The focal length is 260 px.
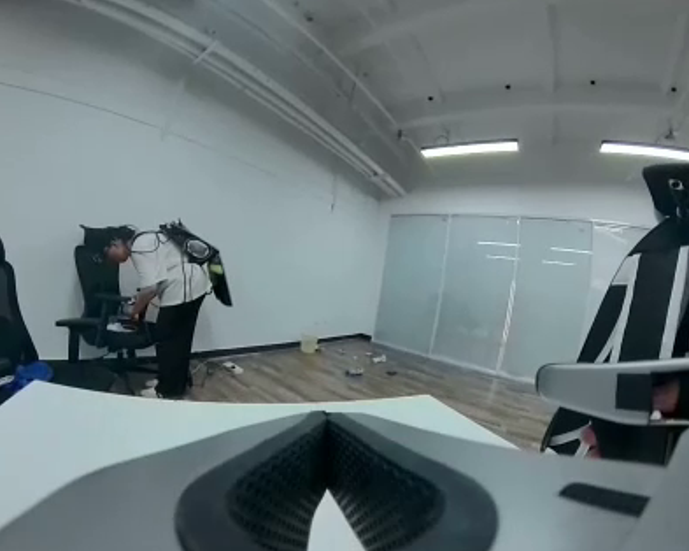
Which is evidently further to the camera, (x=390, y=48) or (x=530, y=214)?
(x=530, y=214)

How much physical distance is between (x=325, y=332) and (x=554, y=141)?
15.026 ft

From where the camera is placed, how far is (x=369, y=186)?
4484 millimetres

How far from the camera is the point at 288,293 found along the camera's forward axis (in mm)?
3247

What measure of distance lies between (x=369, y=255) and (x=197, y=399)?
11.771 feet

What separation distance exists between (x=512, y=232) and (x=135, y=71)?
15.723 feet

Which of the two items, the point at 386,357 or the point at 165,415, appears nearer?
the point at 165,415

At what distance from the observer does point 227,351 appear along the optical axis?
8.544 feet

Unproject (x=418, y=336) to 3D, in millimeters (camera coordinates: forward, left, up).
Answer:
(4228, -1224, -992)

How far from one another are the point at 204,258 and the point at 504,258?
3846 mm

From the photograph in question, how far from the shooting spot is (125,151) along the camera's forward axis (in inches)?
63.21

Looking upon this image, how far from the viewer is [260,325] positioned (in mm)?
2944

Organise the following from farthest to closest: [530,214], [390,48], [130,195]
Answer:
[530,214], [390,48], [130,195]

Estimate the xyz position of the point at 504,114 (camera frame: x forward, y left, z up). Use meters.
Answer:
(3.067, -2.210, 2.213)

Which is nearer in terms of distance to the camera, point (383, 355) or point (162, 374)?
point (162, 374)

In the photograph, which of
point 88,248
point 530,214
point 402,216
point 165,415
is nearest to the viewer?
point 165,415

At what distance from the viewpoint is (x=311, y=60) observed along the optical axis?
2.41 metres

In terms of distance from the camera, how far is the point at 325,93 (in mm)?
3066

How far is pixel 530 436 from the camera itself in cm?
179.8

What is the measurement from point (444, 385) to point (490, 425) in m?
0.91

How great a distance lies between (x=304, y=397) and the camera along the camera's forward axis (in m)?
2.07

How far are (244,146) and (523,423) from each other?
153.13 inches

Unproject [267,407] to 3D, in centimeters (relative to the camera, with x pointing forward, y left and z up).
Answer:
(46.9, 15.0, -26.2)
